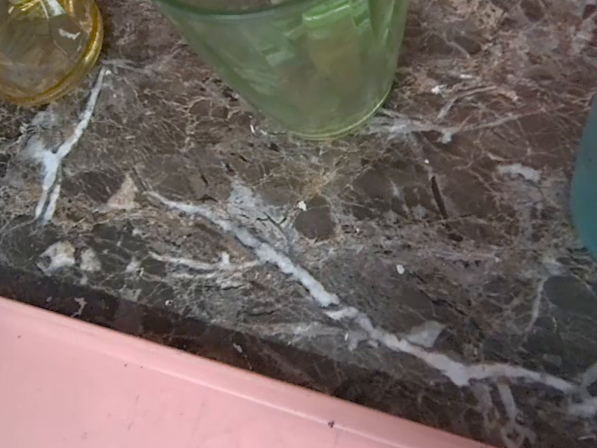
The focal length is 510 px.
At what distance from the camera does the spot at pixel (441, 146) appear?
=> 20.0cm
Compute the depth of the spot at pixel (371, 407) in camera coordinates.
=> 18.2cm
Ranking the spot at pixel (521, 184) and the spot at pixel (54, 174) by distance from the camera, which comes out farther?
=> the spot at pixel (54, 174)
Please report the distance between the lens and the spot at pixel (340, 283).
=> 19.7cm
